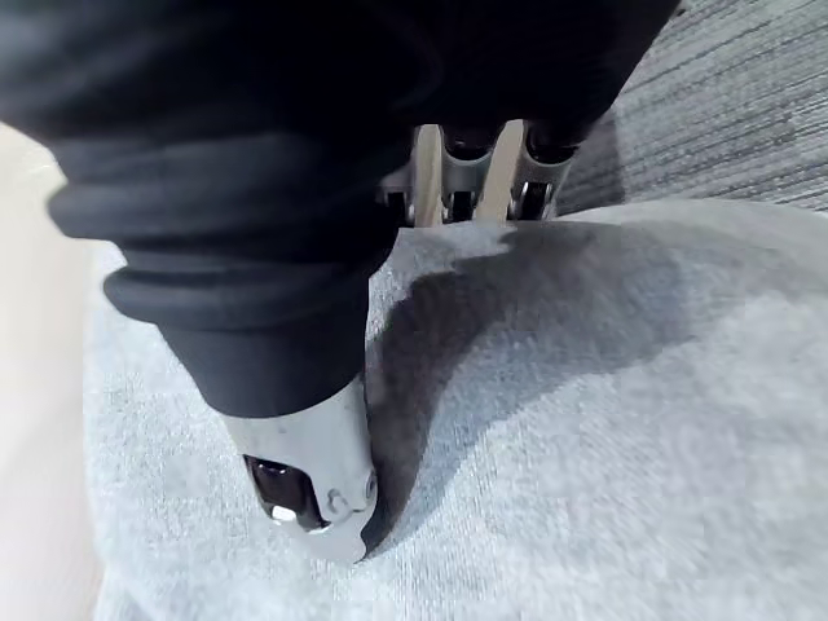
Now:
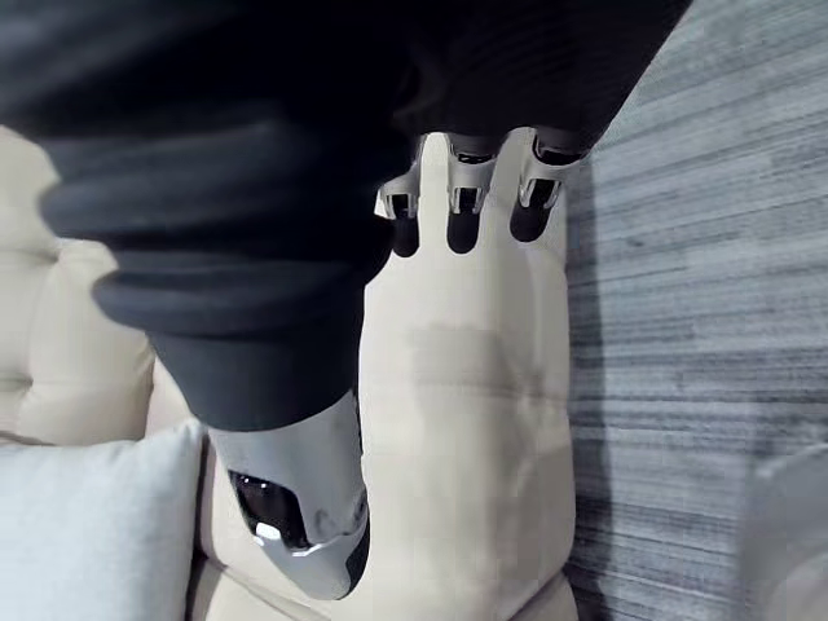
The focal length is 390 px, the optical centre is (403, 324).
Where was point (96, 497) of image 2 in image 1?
out of view
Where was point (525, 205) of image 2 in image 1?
on the gripper
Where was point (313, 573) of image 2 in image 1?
on the gripper
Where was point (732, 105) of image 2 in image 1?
out of view
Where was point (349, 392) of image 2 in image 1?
on the gripper
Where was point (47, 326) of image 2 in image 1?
out of view
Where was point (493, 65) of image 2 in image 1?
on the gripper
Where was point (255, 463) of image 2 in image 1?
on the gripper
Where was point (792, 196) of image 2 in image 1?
out of view
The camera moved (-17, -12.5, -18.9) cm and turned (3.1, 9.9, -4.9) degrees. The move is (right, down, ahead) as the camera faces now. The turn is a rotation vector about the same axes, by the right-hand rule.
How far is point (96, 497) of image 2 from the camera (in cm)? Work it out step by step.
Match in image 1: out of view, so can't triangulate
Depth by eye ≈ 48.1 cm
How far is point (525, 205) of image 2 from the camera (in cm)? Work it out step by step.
Match in image 1: it moves with the camera, so can't triangulate
Depth by eye ≈ 16.1 cm
